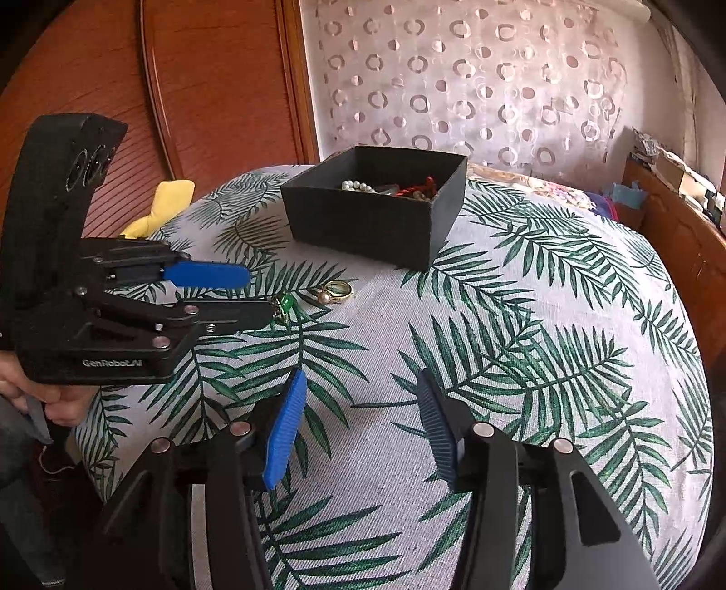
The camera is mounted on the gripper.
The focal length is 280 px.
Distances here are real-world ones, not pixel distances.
The distance separating the point at (128, 343) and the point at (566, 142) is roughly 2.23 meters.
The distance separating the point at (168, 156) and the point at (315, 525) is roughly 1.02 meters.
The distance separating the point at (228, 248) and the point at (229, 346) is roughly 0.13 meters.
Of the two, the point at (173, 146) and the point at (566, 142), the one nearest the camera is the point at (173, 146).
The point at (128, 343) lies at roughly 0.08 meters from the camera.
From the viewpoint of this photo, the point at (315, 525) is 0.09 meters away.
